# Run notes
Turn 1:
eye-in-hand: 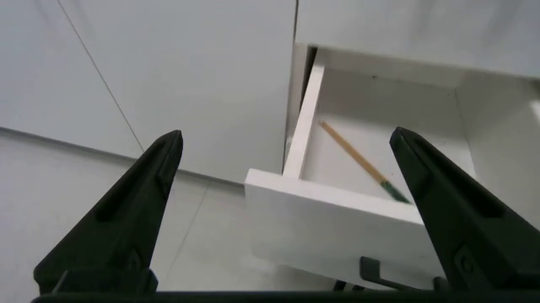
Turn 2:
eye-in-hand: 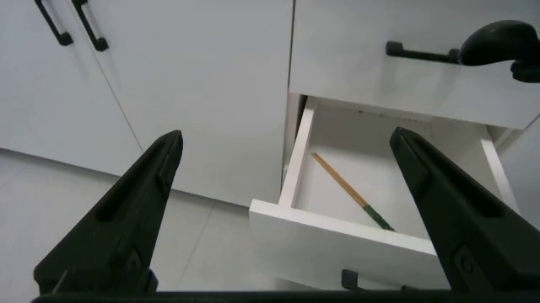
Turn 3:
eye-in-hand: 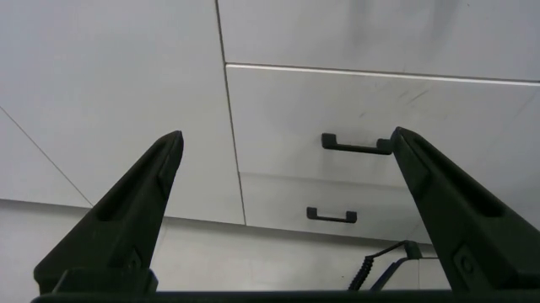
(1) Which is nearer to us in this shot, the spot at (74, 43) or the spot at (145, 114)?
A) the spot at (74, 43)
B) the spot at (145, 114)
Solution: A) the spot at (74, 43)
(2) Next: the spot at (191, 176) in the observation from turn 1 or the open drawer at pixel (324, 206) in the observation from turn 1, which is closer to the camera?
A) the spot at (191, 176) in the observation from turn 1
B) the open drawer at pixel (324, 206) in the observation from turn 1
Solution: B) the open drawer at pixel (324, 206) in the observation from turn 1
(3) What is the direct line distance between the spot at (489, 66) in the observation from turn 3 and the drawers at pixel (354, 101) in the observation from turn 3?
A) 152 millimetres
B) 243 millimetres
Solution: A) 152 millimetres
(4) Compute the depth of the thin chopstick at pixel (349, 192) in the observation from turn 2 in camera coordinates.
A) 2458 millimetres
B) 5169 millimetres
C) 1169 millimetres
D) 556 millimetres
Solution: D) 556 millimetres
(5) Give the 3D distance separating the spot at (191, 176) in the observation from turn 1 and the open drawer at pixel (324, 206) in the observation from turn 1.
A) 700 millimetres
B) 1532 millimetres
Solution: A) 700 millimetres
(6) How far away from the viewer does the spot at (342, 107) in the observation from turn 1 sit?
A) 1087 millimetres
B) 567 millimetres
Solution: B) 567 millimetres
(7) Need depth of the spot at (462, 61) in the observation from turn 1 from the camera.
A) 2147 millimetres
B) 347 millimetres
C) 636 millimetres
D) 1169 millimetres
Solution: B) 347 millimetres
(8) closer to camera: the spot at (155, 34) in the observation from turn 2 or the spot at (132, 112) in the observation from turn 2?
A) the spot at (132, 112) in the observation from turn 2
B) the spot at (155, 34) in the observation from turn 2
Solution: B) the spot at (155, 34) in the observation from turn 2
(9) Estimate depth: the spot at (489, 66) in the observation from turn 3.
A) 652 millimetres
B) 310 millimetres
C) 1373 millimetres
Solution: B) 310 millimetres
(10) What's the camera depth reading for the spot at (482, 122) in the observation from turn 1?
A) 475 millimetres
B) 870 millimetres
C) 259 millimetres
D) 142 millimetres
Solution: A) 475 millimetres
